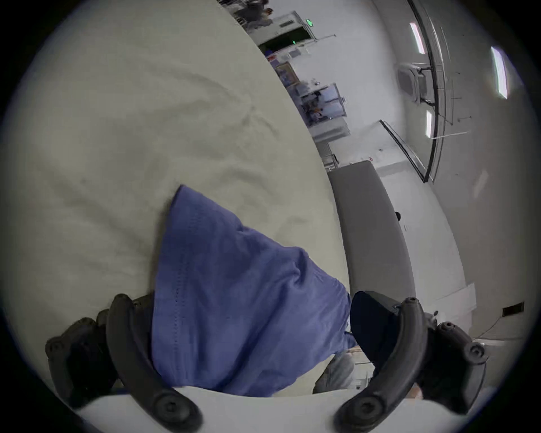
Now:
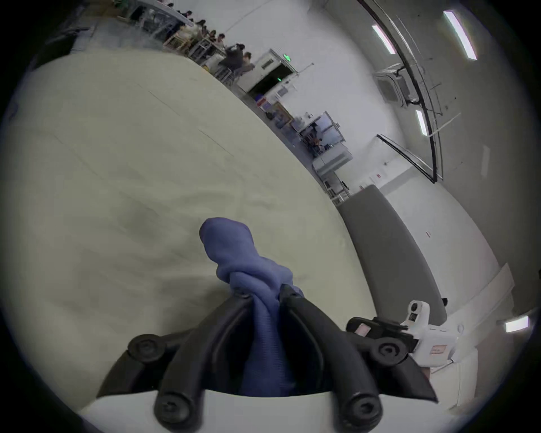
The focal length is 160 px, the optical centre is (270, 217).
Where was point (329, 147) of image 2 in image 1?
[328, 118]
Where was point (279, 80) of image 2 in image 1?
[294, 42]
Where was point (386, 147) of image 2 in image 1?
[385, 135]
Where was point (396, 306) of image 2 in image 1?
[370, 284]
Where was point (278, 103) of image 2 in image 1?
[288, 63]
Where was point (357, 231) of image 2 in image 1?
[343, 201]
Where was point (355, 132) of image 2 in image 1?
[358, 111]
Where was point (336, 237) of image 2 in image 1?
[326, 198]
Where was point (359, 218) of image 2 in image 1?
[349, 189]
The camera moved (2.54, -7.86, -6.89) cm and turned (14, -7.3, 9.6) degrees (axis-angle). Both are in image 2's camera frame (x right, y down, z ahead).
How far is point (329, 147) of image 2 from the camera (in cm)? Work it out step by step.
In image 1: (328, 118)
Lens distortion: too large to triangulate
Estimated depth: about 744.6 cm
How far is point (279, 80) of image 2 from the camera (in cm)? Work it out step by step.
In image 1: (294, 42)
Lens distortion: too large to triangulate
Estimated depth: about 512.8 cm
